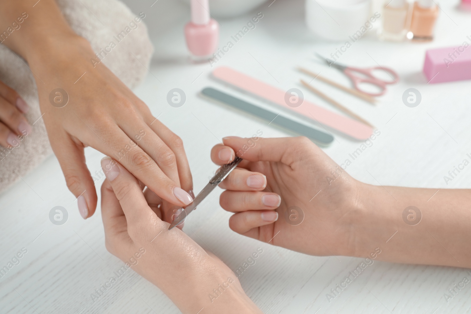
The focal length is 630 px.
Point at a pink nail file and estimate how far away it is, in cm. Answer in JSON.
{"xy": [301, 109], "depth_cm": 59.3}
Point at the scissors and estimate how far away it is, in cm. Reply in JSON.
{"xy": [364, 76], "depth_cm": 62.9}
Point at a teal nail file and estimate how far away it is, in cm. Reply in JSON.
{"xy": [269, 116], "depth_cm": 58.5}
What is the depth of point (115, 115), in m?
0.481
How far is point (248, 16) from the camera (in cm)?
71.1
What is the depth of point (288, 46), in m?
0.672
